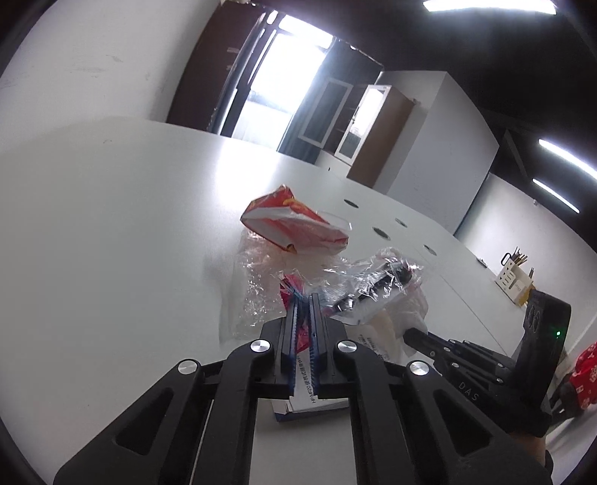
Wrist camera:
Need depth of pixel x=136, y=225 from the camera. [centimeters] 25.7
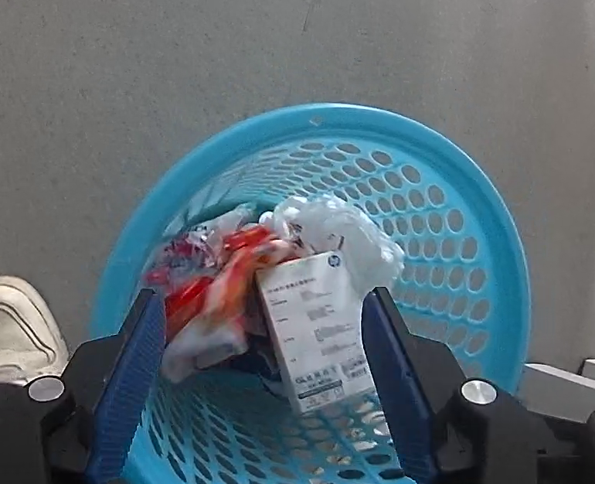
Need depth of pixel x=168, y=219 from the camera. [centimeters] 22.8
